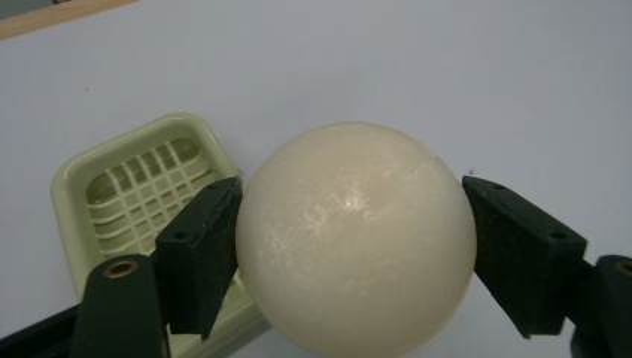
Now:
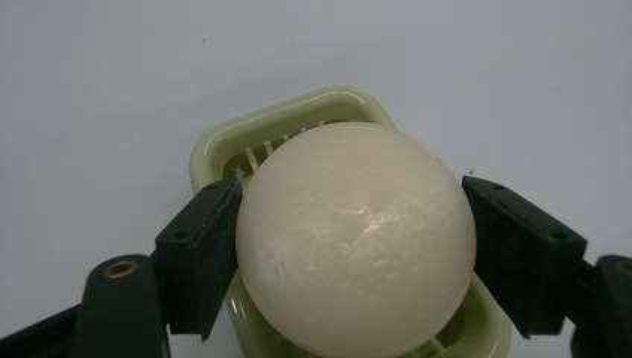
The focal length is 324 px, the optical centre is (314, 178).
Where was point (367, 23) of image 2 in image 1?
[225, 59]
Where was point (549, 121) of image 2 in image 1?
[363, 119]
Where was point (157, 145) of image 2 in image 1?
[43, 179]
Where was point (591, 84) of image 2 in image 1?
[397, 86]
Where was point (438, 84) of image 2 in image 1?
[279, 101]
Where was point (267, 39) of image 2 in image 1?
[141, 82]
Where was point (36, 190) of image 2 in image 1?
out of view
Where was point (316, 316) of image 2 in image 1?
moved
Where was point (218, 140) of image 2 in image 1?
[76, 166]
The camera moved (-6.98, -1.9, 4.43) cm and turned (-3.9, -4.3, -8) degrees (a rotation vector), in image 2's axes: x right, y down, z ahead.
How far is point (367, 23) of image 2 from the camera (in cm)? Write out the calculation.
Match in image 1: (225, 59)
Lens distortion: small
Without the rotation = (225, 59) rotated by (3.9, 4.3, 8) degrees = (267, 26)
Disparity in x = 267 - 367 = -100 px
Pixels from centre = 267 - 314 = -47 px
Depth = (focal length * move right - pixels from centre * move ahead) / disparity = (324 * (-6.98) - (-47) * 4.43) / (-100) = (-2261.52 - (-208.21)) / (-100) = -2053.31 / (-100) = 20.5 cm
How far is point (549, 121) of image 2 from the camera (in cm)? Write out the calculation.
Match in image 1: (363, 119)
Lens distortion: small
Without the rotation = (363, 119) rotated by (3.9, 4.3, 8) degrees = (399, 104)
Disparity in x = 399 - 549 = -150 px
Pixels from centre = 399 - 314 = 85 px
Depth = (focal length * move right - pixels from centre * move ahead) / disparity = (324 * (-6.98) - 85 * 4.43) / (-150) = (-2261.52 - 376.55) / (-150) = -2638.07 / (-150) = 17.6 cm
